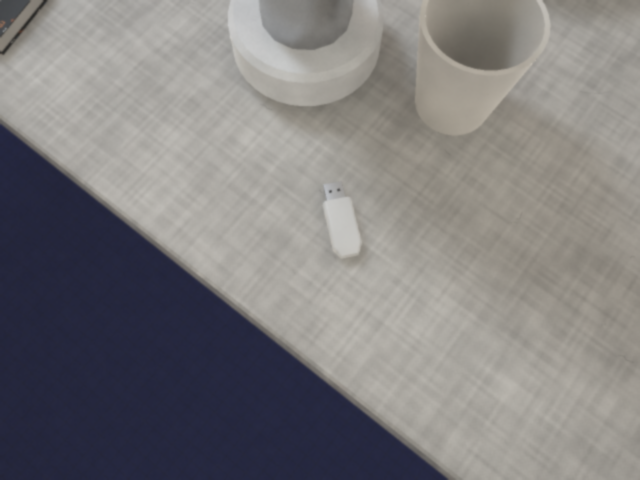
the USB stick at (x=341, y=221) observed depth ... 37.1 centimeters
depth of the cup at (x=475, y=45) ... 38.9 centimeters
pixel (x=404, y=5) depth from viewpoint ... 43.6 centimeters
